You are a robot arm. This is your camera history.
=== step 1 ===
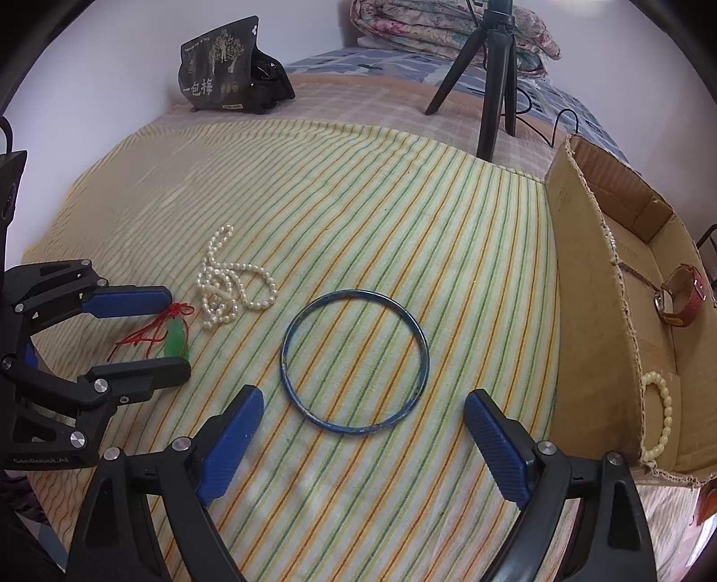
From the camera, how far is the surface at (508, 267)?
About 0.151 m.
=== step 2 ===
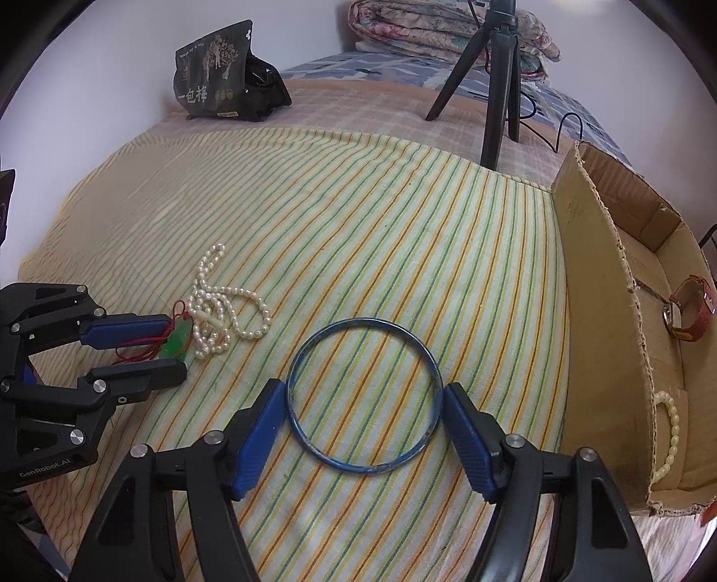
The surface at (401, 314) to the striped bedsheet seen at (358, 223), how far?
About 0.068 m.
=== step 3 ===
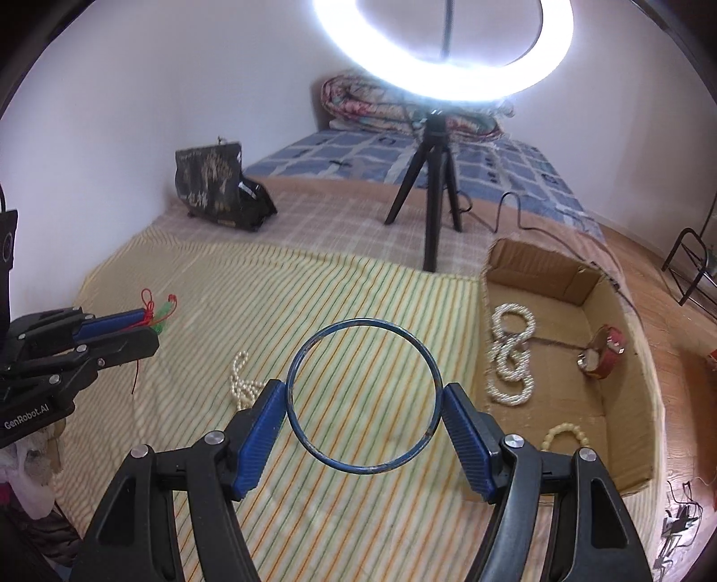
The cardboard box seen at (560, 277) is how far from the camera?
About 0.271 m.
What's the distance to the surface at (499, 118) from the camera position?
About 0.747 m.
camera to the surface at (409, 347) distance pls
About 0.257 m.
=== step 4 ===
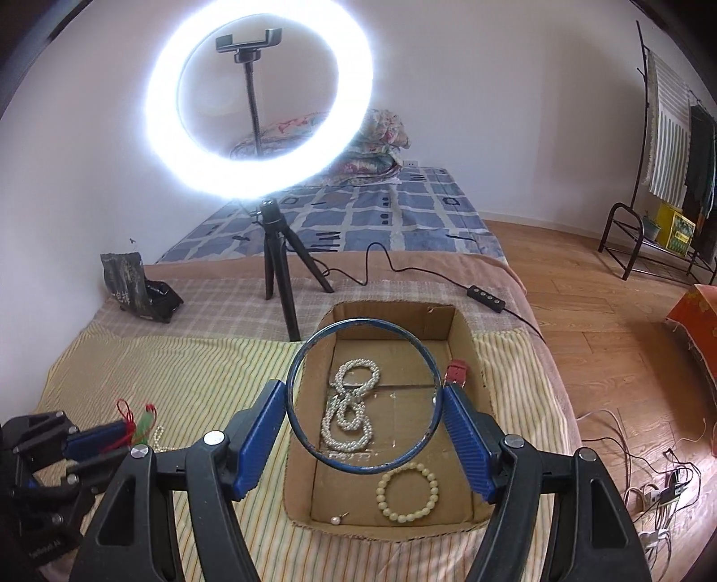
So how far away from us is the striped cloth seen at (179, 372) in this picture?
About 0.343 m.
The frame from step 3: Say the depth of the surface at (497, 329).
About 0.251 m.
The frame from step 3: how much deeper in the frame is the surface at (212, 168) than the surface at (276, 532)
About 0.207 m.
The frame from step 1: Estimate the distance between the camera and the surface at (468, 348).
About 0.127 m.
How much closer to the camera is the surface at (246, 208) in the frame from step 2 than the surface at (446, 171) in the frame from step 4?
1.088 m.
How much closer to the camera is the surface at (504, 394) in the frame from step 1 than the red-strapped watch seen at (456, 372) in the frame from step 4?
0.140 m.
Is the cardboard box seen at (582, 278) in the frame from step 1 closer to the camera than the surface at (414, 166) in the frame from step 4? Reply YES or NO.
YES.
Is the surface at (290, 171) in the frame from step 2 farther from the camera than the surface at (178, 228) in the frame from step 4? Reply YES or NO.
NO.
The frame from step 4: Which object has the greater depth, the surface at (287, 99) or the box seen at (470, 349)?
The surface at (287, 99).
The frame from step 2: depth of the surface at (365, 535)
About 0.086 m.
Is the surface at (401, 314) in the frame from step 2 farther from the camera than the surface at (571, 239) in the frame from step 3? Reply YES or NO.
NO.
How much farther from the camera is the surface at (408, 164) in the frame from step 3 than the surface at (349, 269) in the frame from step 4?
0.125 m.
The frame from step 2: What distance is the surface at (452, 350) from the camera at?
About 0.125 m.
